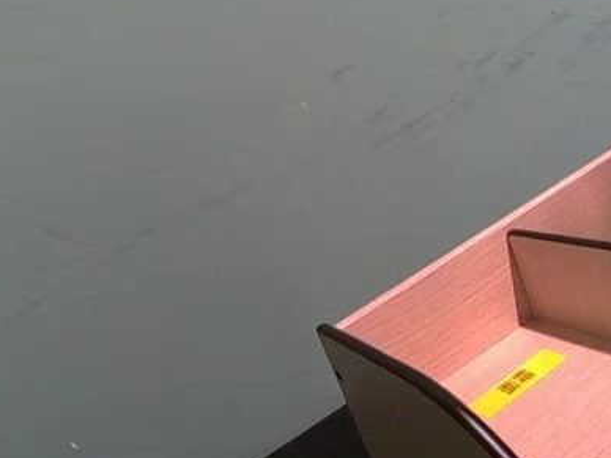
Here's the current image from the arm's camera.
Give me the depth of the spot at [281, 457].
A: 17.7 cm
B: 11.3 cm
C: 27.7 cm
D: 43.4 cm
Answer:
D
Give me the depth of the spot at [381, 249].
A: 217.5 cm
B: 45.7 cm
C: 20.9 cm
D: 99.6 cm
Answer:
B
Give me the depth of the spot at [367, 288].
A: 11.1 cm
B: 46.1 cm
C: 22.6 cm
D: 5.4 cm
Answer:
B
